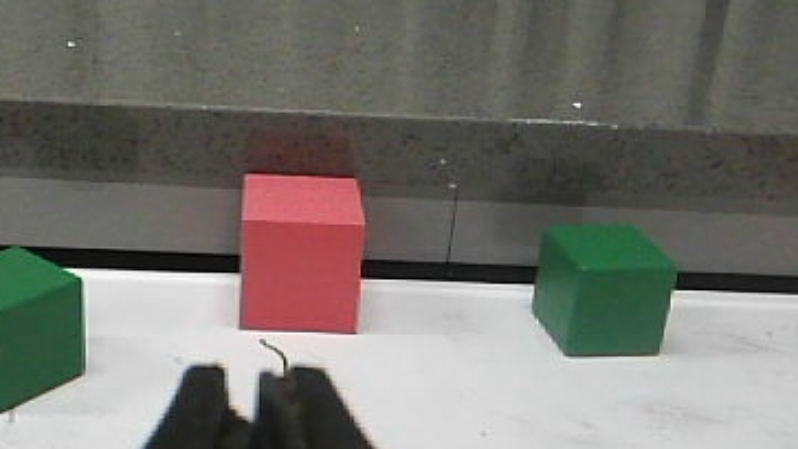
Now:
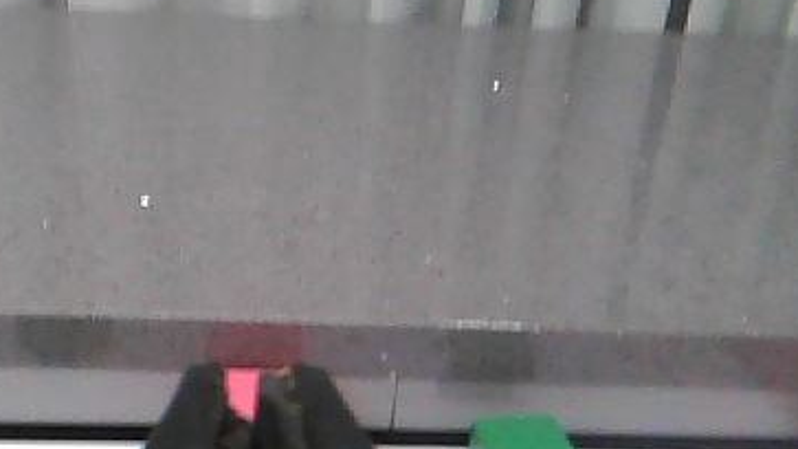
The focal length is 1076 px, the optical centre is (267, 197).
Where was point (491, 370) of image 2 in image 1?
[561, 180]
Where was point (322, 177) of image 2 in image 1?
[366, 25]
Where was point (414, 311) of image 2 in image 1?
[476, 112]
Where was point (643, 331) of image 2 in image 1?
[733, 132]
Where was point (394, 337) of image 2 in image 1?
[454, 137]
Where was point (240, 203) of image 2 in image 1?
[280, 38]
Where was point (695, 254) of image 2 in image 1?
[781, 83]
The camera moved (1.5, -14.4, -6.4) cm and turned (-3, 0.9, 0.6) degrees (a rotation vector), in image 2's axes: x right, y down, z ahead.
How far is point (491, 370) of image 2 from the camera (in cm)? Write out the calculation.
Same point in image 1: (561, 180)
Lens distortion: small
Without the rotation = (561, 180) rotated by (3, -0.9, -0.6) degrees = (543, 121)
Shift in y = 121 - 370 = -249 px
Pixels from centre = 121 - 197 = -76 px
Depth = (focal length · move down - pixels from centre · move ahead) / shift = (1076 · (-14.4) - (-76) · (-6.4)) / (-249) = (-15494.4 - 486.4) / (-249) = -15980.8 / (-249) = 64.2 cm
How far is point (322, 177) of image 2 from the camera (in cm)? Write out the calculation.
Same point in image 1: (366, 25)
Lens distortion: small
Without the rotation = (366, 25) rotated by (3, -0.9, -0.6) degrees = (348, -34)
Shift in y = -34 - 177 = -211 px
Pixels from centre = -34 - 197 = -231 px
Depth = (focal length · move down - pixels from centre · move ahead) / shift = (1076 · (-14.4) - (-231) · (-6.4)) / (-211) = (-15494.4 - 1478.4) / (-211) = -16972.8 / (-211) = 80.4 cm
